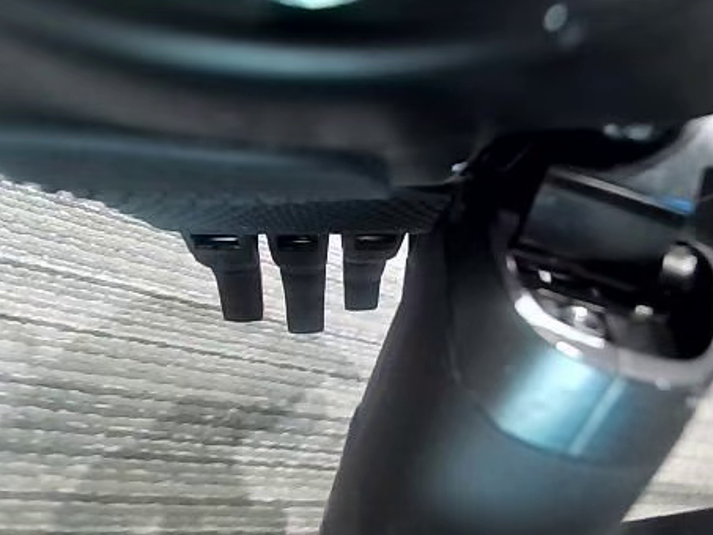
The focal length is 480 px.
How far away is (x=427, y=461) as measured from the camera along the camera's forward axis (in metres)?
0.063

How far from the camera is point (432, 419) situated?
0.202 feet

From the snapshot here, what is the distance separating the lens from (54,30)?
0.047m

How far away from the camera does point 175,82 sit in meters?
0.050

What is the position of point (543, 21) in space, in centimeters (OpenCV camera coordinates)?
(1.8, -2.4, 4.7)

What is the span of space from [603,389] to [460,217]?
28mm

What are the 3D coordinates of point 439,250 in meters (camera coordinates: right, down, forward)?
(0.011, -0.002, 0.066)

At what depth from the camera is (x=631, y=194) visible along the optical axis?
55 mm

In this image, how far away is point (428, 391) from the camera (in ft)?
0.203

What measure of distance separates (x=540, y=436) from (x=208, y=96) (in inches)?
2.01

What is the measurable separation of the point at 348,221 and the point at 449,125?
0.102 ft

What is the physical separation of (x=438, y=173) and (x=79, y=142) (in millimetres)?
42

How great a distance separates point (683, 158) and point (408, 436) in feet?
0.168

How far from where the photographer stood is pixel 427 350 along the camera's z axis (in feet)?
0.206

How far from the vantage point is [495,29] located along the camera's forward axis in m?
0.047

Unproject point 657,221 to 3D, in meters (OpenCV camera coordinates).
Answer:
(0.036, -0.005, 0.057)

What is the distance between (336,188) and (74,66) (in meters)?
0.031

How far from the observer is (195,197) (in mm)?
71
